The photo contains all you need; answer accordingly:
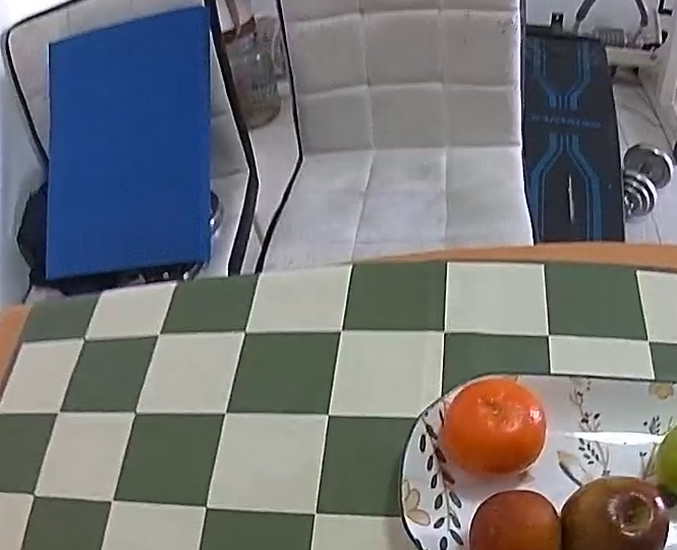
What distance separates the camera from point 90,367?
0.520m

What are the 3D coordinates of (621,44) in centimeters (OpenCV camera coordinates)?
(90.2, -84.9, 189.7)

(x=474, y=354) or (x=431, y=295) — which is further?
(x=431, y=295)

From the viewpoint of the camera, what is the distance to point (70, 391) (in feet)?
1.662

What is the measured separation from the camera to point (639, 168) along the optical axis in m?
1.590

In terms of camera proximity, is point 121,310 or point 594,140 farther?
point 594,140

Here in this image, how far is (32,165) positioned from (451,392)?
1.054 metres

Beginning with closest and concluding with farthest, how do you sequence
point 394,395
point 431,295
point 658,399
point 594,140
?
point 658,399, point 394,395, point 431,295, point 594,140

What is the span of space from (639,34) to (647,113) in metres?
0.291

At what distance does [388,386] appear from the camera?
1.484ft

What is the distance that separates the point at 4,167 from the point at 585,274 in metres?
1.021

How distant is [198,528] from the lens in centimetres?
40.2

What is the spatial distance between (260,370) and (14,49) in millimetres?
929

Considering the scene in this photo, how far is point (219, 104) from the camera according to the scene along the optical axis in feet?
3.605

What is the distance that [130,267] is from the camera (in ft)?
3.265

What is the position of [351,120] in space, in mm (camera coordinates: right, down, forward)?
(17, -285, 1127)

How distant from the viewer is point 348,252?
38.59 inches

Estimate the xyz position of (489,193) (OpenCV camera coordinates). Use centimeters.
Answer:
(24.6, -14.5, 103.2)

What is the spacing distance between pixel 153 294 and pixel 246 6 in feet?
5.232

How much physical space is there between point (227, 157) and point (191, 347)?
71.9 centimetres

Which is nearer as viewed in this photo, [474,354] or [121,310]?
[474,354]

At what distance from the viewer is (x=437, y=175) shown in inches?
42.70

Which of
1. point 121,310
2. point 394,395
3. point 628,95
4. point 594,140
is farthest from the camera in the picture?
point 628,95
